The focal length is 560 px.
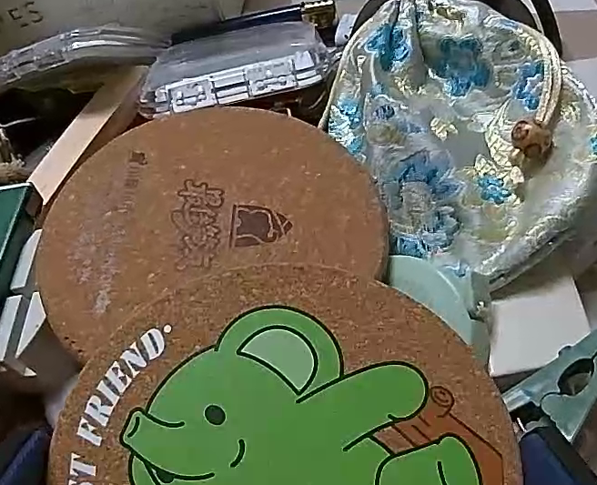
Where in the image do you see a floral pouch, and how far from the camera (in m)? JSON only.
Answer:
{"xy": [464, 137], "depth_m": 0.160}

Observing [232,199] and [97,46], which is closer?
[232,199]

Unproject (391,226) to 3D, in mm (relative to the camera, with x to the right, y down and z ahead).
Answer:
(27, -5, 162)

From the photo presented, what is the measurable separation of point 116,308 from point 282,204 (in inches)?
2.03

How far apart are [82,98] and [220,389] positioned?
0.585 feet

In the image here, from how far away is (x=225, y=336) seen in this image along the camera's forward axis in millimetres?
113

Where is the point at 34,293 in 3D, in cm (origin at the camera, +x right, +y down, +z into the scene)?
(-7.4, 1.4, 14.5)

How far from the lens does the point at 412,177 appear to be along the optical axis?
0.523 feet

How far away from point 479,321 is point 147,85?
0.478 feet

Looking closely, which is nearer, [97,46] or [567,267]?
[567,267]

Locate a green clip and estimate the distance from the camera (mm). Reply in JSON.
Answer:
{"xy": [565, 384], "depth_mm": 121}

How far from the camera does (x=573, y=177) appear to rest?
137 millimetres

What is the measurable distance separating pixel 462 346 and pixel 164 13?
216mm

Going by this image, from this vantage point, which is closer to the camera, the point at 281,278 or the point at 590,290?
the point at 281,278

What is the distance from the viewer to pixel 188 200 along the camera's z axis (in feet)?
0.499

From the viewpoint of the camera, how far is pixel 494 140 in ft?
0.532

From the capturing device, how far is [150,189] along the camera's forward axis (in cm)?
15.5

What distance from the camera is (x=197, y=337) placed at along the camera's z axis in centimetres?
11.3

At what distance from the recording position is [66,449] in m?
0.100
